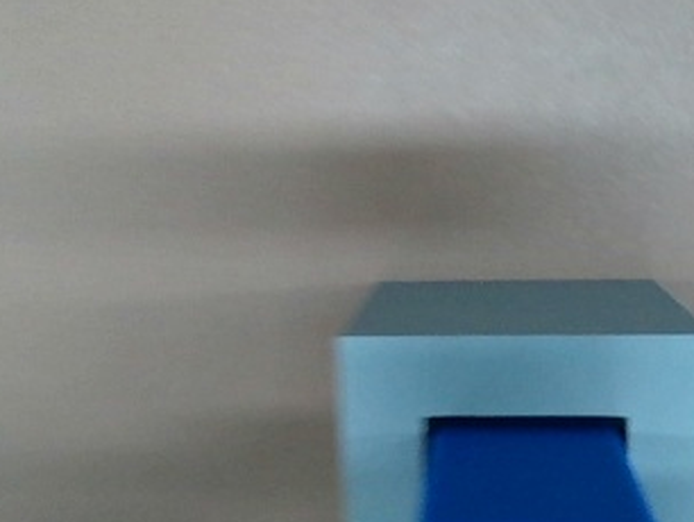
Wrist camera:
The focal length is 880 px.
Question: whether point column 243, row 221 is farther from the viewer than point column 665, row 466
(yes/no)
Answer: yes

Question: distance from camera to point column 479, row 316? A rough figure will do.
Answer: 23cm

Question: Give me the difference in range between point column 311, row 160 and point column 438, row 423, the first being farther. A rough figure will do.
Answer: 7cm

